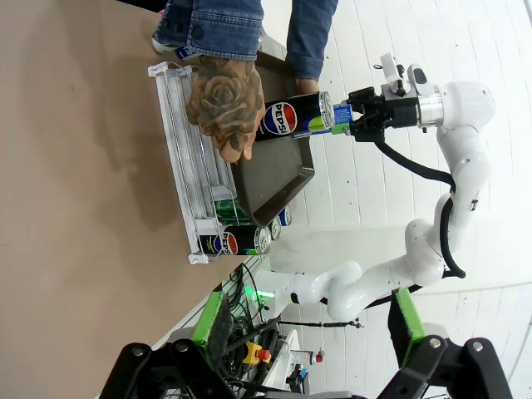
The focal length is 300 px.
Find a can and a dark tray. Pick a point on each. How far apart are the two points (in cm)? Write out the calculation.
Can: pixel (237, 240), depth ≈ 53.3 cm
Dark tray: pixel (268, 180), depth ≈ 58.5 cm
Gap across the image ≈ 12.4 cm
Depth gap = 58.5 - 53.3 = 5.2 cm
Total distance = √(gap across the image² + depth gap²) = √(12.4² + 5.2²) = 13.4 cm
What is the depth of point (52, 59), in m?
0.300
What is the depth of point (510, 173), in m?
1.476
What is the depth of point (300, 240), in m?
2.181
